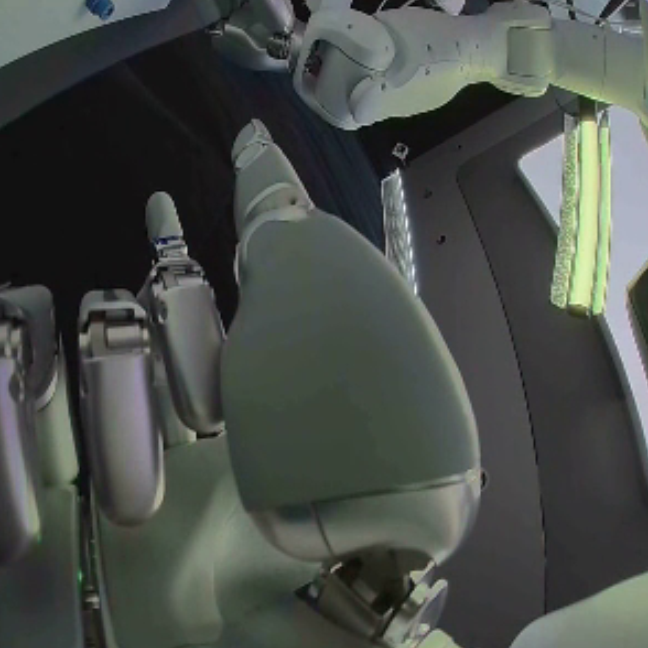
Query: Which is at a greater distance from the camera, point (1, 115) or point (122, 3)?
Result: point (122, 3)
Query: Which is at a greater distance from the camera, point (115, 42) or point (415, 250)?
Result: point (415, 250)
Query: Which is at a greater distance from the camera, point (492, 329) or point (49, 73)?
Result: point (492, 329)
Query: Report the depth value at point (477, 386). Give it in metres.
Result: about 1.512 m
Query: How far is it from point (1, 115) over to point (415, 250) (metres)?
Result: about 2.373 m
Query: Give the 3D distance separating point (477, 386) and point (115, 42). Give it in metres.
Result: about 1.751 m
